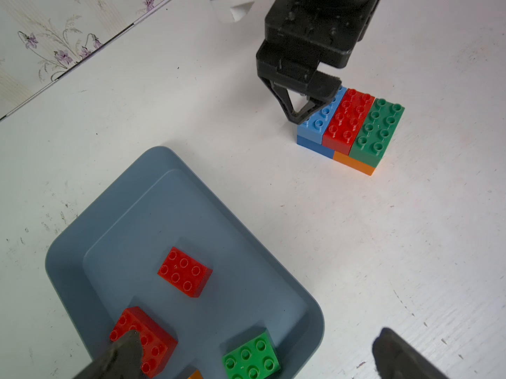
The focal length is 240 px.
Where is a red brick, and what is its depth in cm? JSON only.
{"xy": [184, 271], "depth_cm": 25.3}
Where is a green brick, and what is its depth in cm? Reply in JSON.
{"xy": [250, 362], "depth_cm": 21.9}
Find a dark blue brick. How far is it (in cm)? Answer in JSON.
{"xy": [312, 143], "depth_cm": 28.1}
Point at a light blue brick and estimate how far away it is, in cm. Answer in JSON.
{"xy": [320, 120], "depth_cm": 25.5}
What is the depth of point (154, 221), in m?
0.30
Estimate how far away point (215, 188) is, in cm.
30.2
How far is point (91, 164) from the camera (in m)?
0.35
